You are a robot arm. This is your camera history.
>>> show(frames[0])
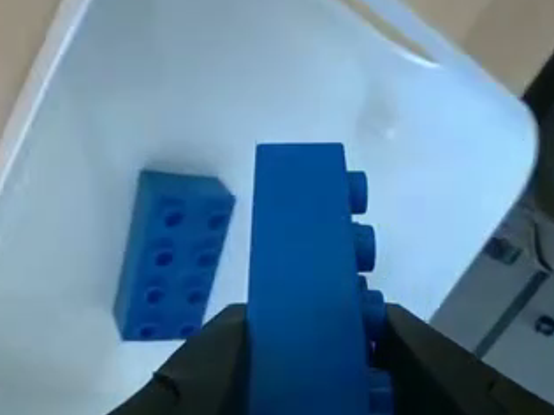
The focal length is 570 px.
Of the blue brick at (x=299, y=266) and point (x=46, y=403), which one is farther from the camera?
Point (x=46, y=403)

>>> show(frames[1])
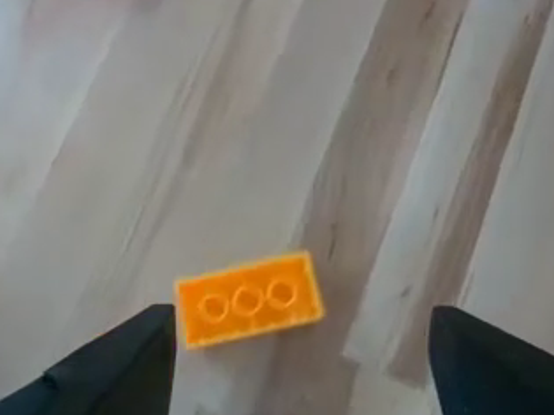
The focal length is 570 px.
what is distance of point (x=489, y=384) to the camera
Approximately 8.4 centimetres

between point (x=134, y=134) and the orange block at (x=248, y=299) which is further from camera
Point (x=134, y=134)

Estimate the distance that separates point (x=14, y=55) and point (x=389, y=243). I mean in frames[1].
Approximately 22.8 centimetres

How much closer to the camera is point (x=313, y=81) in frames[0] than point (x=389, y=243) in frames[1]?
5.9 centimetres

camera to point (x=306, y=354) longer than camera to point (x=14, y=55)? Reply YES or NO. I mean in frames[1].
NO

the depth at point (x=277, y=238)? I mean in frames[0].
Approximately 10.4 centimetres

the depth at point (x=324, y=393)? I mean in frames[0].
Approximately 8.2 centimetres

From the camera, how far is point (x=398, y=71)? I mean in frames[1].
Approximately 31.0 centimetres

